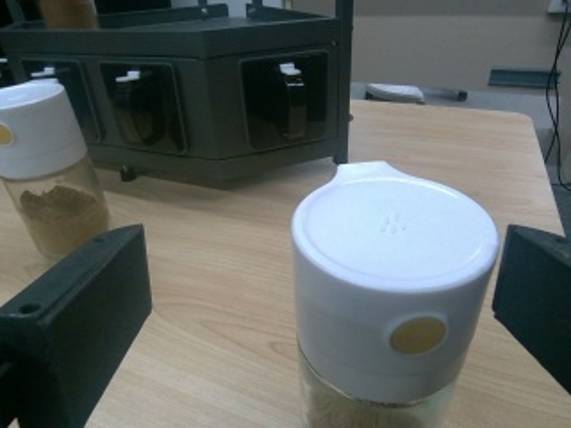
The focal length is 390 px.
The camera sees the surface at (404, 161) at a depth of 421 millimeters.
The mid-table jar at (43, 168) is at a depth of 244 millimeters.
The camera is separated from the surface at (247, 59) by 286 millimeters.
